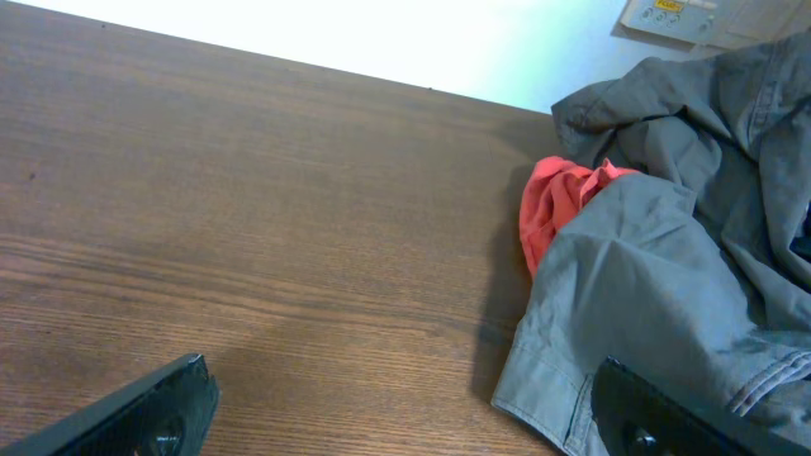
Question: If we only count the gripper's forward direction, how far is the cloth at [564, 184] from the fingertips?
Answer: Around 26.6 cm

Question: Quick one: lateral offset from the jaws to the cloth at [564, 184]?
Answer: 13.8 cm right

